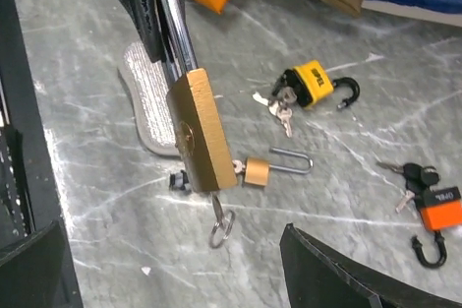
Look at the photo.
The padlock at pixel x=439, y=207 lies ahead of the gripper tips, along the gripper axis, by 17.9 cm.
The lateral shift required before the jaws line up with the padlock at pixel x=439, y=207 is 28.8 cm right.
